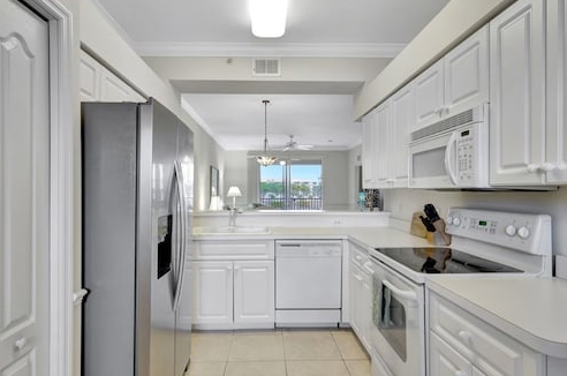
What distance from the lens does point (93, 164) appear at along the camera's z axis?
142cm

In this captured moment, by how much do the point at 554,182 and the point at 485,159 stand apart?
1.25ft

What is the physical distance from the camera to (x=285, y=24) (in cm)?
256

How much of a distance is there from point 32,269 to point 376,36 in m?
3.05

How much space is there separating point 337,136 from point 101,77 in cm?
667

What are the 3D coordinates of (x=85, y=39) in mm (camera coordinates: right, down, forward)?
(-1059, -791, 1691)

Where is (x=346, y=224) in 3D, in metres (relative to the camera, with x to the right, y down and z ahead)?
(0.72, 0.42, 3.68)

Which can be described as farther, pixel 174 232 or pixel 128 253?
pixel 174 232

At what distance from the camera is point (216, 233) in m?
3.12

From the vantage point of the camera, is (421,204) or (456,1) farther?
(421,204)

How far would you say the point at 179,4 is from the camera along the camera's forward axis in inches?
95.2

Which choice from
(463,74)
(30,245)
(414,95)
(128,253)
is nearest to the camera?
(30,245)

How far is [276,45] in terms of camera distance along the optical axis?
307cm

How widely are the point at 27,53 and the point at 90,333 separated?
1.17 meters

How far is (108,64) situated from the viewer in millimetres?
1961

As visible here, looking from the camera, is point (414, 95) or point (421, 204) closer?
point (414, 95)

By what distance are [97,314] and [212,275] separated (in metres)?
1.55

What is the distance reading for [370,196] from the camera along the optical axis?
4514 millimetres

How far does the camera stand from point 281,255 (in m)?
3.02

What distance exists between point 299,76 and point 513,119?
2086 mm

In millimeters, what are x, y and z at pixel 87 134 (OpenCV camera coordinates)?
(-887, -241, 1417)

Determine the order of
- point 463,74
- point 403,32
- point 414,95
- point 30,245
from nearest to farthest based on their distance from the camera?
point 30,245 → point 463,74 → point 414,95 → point 403,32

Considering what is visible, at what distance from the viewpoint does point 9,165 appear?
976 mm
